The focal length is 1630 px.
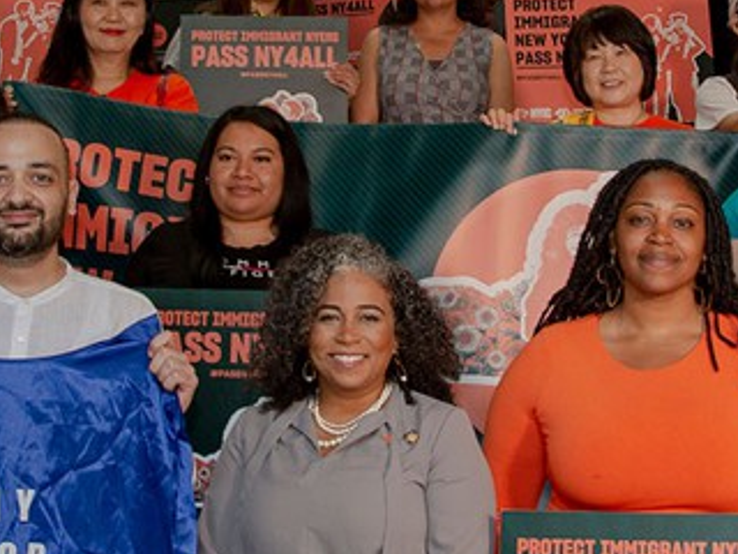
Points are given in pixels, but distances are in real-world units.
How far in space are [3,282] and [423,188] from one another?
80.0 inches

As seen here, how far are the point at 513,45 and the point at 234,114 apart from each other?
6.99ft

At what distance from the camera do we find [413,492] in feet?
13.9

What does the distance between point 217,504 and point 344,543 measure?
43cm

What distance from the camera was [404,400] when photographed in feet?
14.7

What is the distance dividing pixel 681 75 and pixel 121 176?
9.47 ft

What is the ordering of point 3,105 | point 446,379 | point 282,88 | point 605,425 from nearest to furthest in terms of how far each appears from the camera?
point 605,425 → point 446,379 → point 3,105 → point 282,88

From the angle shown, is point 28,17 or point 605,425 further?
point 28,17

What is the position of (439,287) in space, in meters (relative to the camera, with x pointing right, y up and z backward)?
(0.26, -0.04, -6.09)

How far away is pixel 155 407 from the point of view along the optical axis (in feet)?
14.8

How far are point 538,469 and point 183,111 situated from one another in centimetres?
291

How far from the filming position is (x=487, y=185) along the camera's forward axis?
6214 mm

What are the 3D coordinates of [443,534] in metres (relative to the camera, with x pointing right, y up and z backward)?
(0.19, -0.65, -4.18)

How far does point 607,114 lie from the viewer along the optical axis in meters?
6.71

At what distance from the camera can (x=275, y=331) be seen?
15.5ft

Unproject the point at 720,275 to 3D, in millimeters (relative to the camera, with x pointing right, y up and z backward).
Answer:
(942, 2, -4313)

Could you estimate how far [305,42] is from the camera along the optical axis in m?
7.45

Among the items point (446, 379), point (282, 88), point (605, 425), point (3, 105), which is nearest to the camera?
point (605, 425)

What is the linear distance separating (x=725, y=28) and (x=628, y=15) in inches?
109

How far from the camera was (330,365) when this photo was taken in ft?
14.5

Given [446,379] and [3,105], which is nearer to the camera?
[446,379]

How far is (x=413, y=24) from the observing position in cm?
774
